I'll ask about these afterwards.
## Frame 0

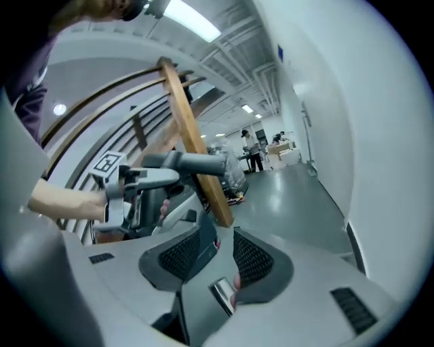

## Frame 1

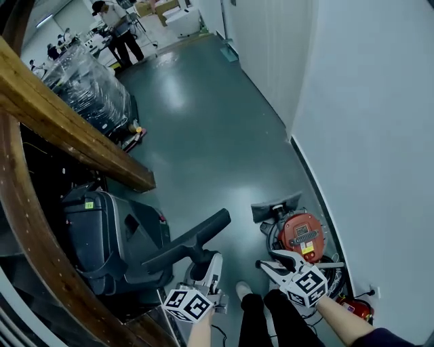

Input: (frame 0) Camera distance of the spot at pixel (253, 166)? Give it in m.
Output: 3.344 m
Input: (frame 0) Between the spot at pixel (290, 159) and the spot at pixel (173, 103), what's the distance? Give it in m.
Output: 3.721 m
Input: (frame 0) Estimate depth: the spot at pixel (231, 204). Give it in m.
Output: 1.681 m
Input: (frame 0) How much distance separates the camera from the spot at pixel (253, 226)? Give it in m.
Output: 1.044 m
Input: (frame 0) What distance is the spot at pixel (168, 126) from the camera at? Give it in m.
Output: 0.961 m
